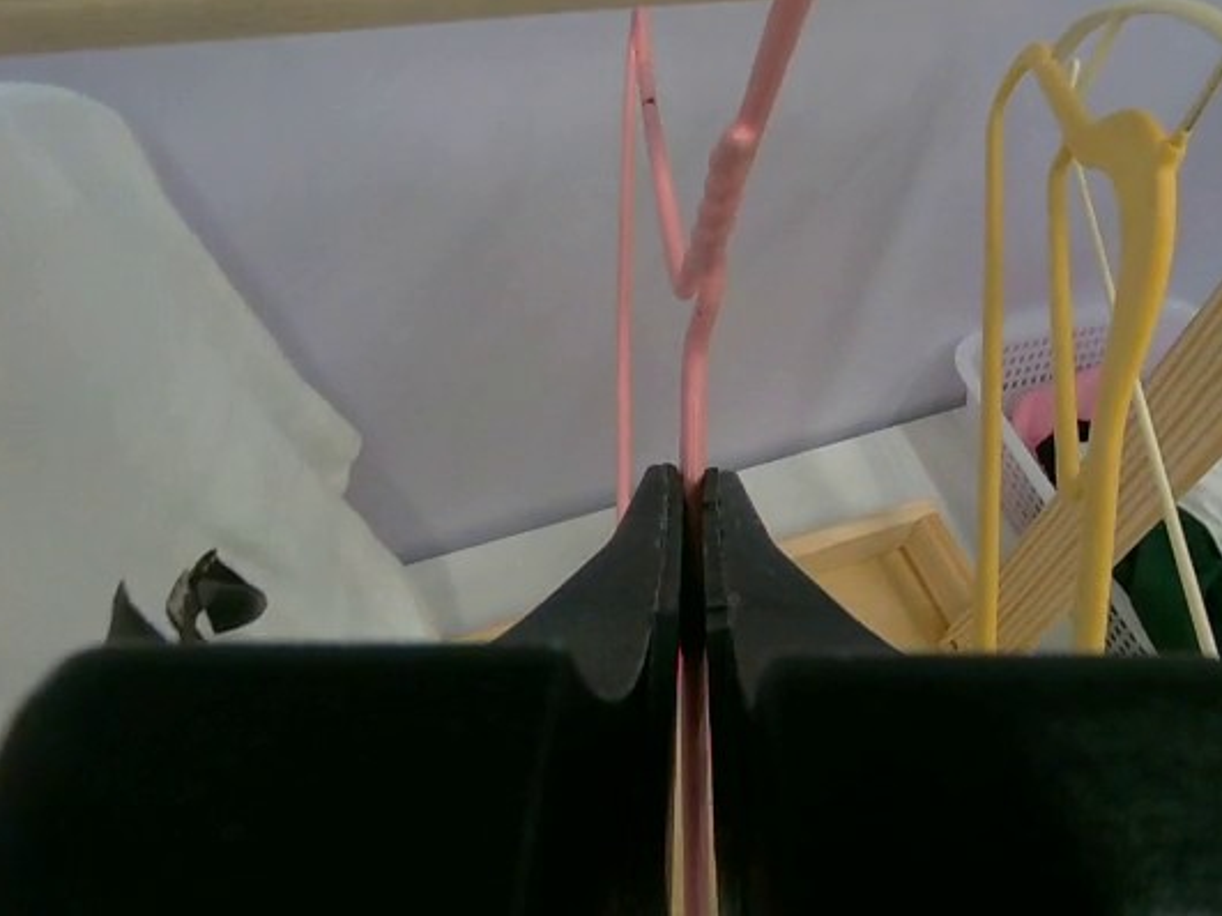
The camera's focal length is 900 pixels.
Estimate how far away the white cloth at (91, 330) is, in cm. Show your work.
Real size ≈ 17.8 cm
Opposite edges: (18, 86), (169, 589)
Size in pixels = √((169 - 18)² + (589 - 86)²) = 525 px
Depth = focal length · real size / size in pixels = 900 · 17.8 / 525 = 30.5 cm
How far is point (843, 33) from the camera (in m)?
0.458
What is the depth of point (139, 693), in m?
0.033
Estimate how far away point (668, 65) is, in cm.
43.1
